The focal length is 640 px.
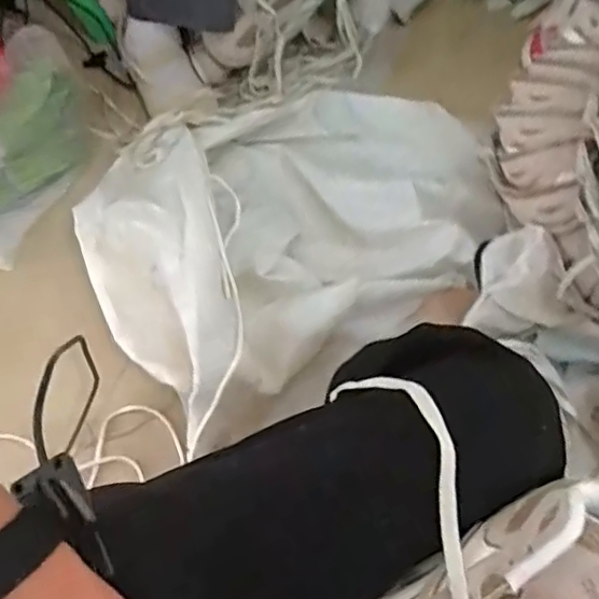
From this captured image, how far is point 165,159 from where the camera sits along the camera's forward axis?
0.869 meters

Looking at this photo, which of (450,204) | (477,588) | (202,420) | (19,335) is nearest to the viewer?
(477,588)

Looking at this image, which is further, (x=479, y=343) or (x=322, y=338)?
(x=322, y=338)

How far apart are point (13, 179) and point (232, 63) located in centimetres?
35.8

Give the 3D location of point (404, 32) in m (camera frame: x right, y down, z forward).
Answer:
(0.179, -0.455, 1.116)

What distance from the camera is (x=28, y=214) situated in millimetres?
871

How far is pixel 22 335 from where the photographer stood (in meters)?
0.754

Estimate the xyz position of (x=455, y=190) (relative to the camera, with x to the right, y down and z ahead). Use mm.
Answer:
(203, -143, 851)

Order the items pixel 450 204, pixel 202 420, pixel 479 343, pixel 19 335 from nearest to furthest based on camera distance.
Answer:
pixel 479 343, pixel 202 420, pixel 19 335, pixel 450 204

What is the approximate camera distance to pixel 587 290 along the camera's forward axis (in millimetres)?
742

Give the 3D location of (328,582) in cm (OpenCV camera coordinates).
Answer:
(1.6, 15.8, 35.4)

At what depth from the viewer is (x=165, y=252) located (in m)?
0.742

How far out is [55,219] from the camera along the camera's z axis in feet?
2.840

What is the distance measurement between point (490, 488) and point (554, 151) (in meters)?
0.523

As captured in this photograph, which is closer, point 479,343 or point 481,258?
point 479,343

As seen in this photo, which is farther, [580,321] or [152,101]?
[152,101]

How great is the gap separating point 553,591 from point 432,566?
0.063m

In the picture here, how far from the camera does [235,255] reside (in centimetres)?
77.3

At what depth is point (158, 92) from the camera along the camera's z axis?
39.68 inches

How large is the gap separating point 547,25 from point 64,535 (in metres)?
0.981

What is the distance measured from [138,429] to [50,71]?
0.499 m

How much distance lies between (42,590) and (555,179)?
2.239 ft

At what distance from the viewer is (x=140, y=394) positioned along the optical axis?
75.1 centimetres
